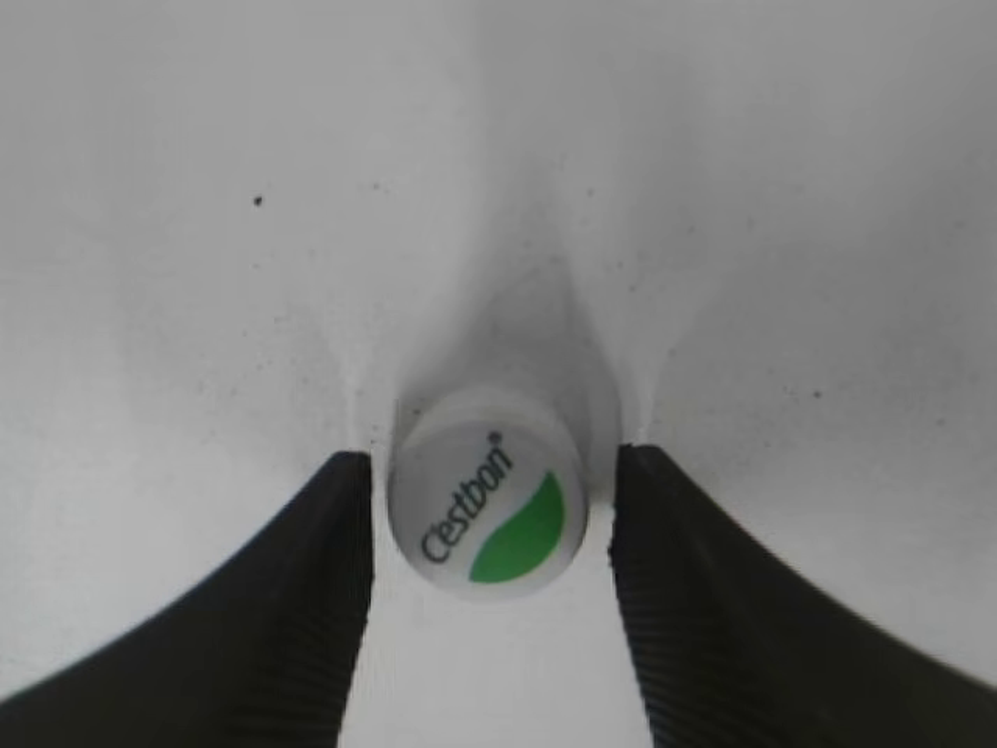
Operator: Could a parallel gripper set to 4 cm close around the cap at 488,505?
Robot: yes
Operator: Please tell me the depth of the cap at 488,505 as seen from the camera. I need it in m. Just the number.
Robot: 0.111
